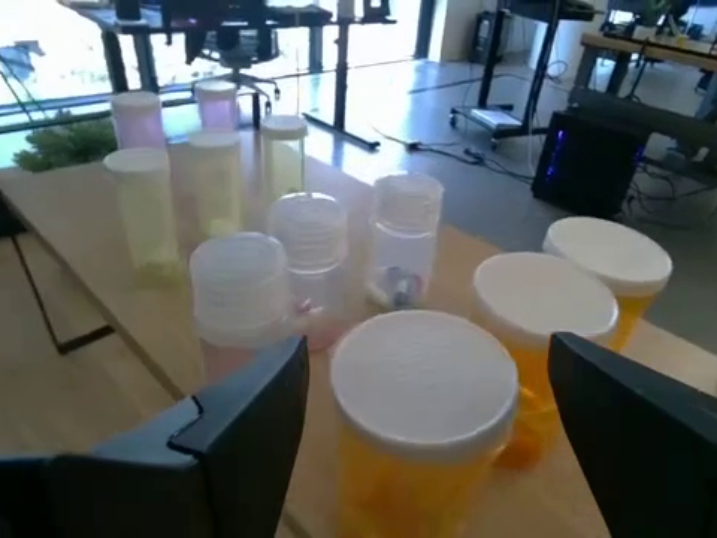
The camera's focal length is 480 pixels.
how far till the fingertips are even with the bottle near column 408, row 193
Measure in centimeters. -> 11.7 centimeters forward.
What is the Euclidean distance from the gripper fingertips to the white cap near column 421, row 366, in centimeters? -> The gap is 0.5 centimeters.
